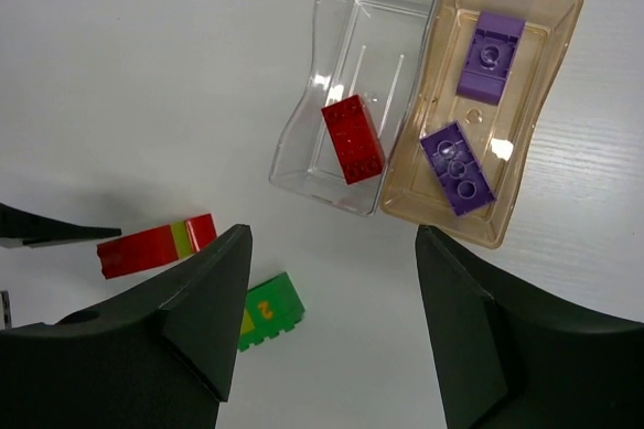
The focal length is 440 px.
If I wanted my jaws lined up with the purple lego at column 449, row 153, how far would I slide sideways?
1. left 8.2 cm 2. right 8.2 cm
2.
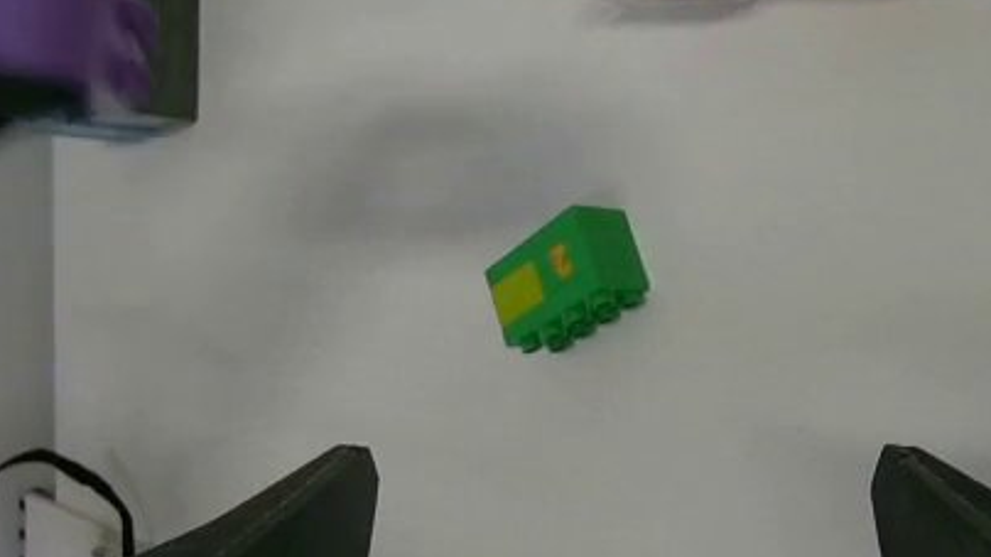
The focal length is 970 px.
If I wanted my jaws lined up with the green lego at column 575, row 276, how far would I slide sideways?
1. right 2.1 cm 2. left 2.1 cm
2.
